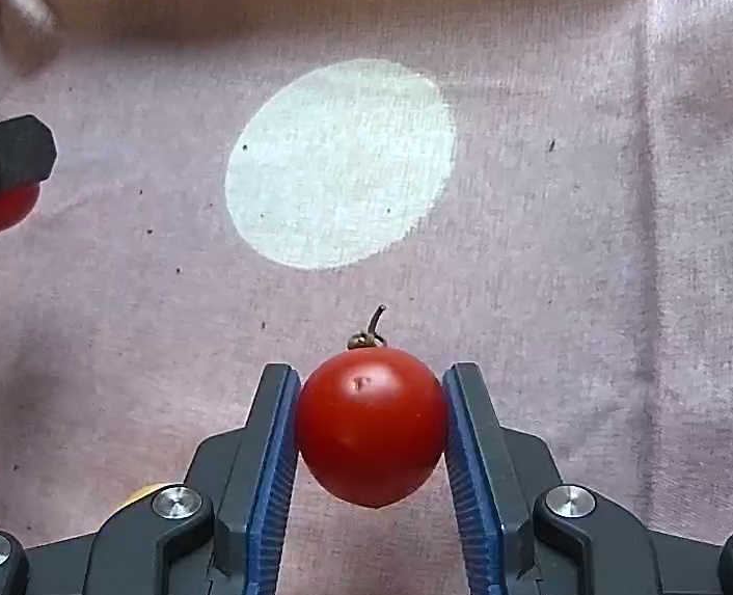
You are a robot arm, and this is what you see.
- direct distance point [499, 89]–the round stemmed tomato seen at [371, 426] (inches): 4.4
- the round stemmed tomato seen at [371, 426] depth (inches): 4.3
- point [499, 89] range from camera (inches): 6.9
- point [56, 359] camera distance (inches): 7.0
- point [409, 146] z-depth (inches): 6.9
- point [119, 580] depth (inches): 2.7
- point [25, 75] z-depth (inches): 8.7
